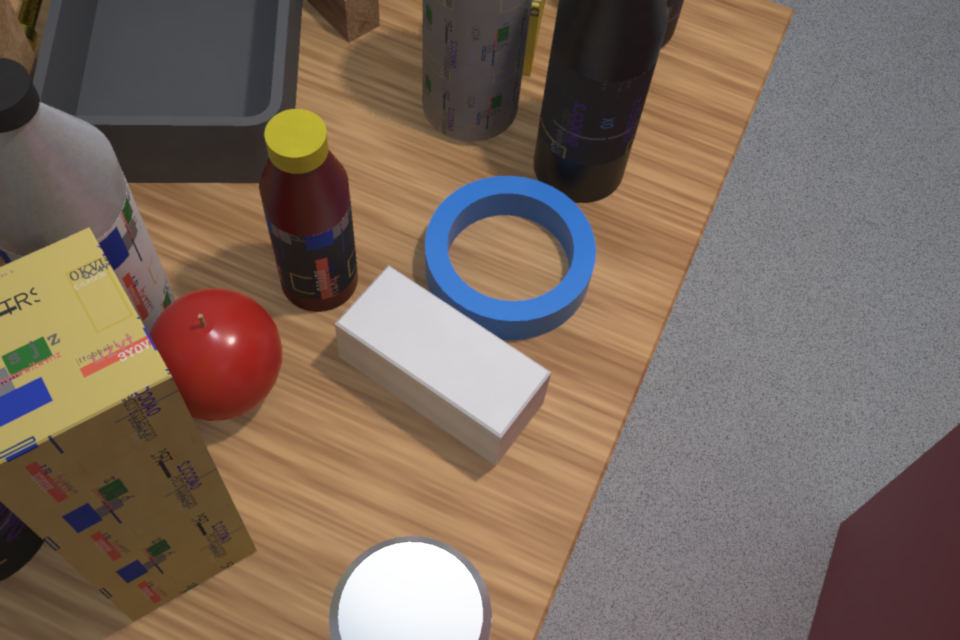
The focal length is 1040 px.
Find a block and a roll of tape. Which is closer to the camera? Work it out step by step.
Block: at (442, 364), depth ≈ 55.7 cm
Roll of tape: at (523, 205), depth ≈ 64.6 cm
Depths: 55.7 < 64.6
Closer to the camera: block
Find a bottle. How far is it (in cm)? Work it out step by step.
Position in the image: (308, 213)
Opposite edges: (266, 219), (350, 200)
Apparent size = √((350 - 266)² + (219 - 200)²) = 86 px
True size ≈ 4.5 cm
Depth = focal length × true size / apparent size = 1040 × 4.5 / 86 = 54.4 cm
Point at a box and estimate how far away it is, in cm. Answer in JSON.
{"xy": [104, 435], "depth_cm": 36.3}
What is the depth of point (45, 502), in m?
0.38
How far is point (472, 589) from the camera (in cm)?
42.2
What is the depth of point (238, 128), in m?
0.61
